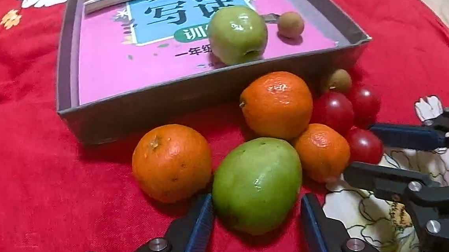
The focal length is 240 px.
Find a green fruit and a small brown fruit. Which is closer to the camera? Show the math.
Green fruit: at (256, 185), depth ≈ 10.6 cm
Small brown fruit: at (289, 23), depth ≈ 18.6 cm
Compare the depths: 10.6 < 18.6
Closer: green fruit
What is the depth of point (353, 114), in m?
0.163
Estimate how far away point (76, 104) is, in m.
0.117
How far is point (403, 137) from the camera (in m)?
0.149
